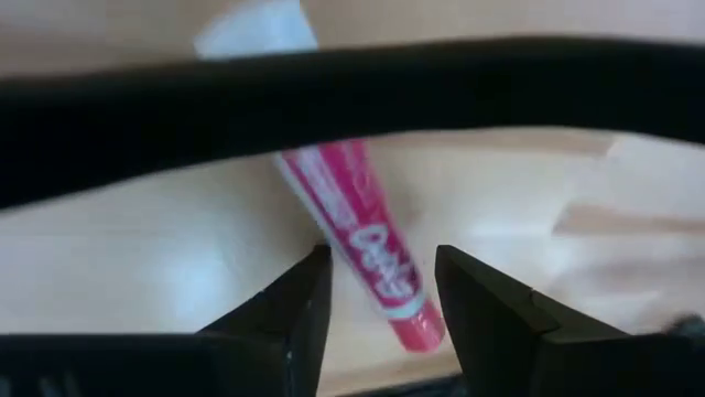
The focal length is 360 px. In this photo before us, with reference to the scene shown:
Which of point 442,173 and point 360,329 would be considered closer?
point 442,173

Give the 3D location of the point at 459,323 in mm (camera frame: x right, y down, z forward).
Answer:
(26, 30, 89)

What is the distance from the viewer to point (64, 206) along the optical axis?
77 millimetres

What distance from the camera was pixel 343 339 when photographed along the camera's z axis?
140 millimetres

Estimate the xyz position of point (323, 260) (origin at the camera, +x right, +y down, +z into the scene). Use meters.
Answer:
(-0.008, 0.015, 0.093)

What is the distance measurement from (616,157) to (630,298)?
5.02 inches

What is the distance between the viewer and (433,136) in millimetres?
95

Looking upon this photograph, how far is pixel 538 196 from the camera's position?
123mm

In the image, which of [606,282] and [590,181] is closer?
[590,181]

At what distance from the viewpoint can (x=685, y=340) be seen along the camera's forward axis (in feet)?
0.12

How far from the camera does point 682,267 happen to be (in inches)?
7.78

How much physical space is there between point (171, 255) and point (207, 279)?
0.01m

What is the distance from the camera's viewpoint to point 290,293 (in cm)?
7.3

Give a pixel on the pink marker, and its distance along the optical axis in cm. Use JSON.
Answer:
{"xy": [358, 227], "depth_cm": 8.5}

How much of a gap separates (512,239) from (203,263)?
10.7 cm

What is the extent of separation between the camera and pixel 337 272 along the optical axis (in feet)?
0.38

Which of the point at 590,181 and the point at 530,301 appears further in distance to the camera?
the point at 590,181

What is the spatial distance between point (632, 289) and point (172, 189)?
234mm
